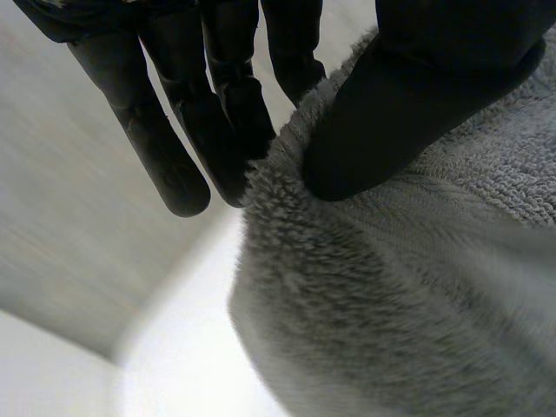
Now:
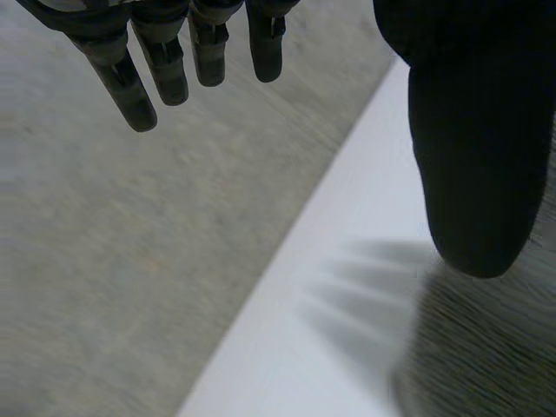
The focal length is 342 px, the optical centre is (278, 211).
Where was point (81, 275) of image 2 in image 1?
[87, 205]
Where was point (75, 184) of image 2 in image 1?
[88, 126]
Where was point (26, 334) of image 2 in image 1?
[38, 248]
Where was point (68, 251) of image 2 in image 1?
[78, 183]
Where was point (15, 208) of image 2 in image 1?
[33, 140]
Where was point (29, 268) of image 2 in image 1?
[43, 194]
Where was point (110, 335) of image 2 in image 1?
[108, 257]
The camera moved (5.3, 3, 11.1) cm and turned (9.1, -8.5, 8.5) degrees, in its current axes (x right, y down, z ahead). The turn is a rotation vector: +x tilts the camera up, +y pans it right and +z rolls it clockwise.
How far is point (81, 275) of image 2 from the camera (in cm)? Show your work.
In image 1: (87, 205)
Lens distortion: small
Without the rotation = (87, 205) rotated by (-9.1, 8.5, -8.5) degrees = (151, 281)
Shift in x = 151 - 81 = 70 px
Pixels from centre = 151 - 278 = -127 px
Depth = (focal length * move right - pixels from centre * move ahead) / shift = (342 * 5.3 - (-127) * 11.1) / 70 = (1812.6 - (-1409.7)) / 70 = 3222.3 / 70 = 46.0 cm
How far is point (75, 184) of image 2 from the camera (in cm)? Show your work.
In image 1: (88, 126)
Lens distortion: small
Without the rotation = (88, 126) rotated by (-9.1, 8.5, -8.5) degrees = (147, 208)
Shift in x = 147 - 75 = 72 px
Pixels from centre = 147 - 278 = -131 px
Depth = (focal length * move right - pixels from centre * move ahead) / shift = (342 * 5.3 - (-131) * 11.1) / 72 = (1812.6 - (-1454.1)) / 72 = 3266.7 / 72 = 45.4 cm
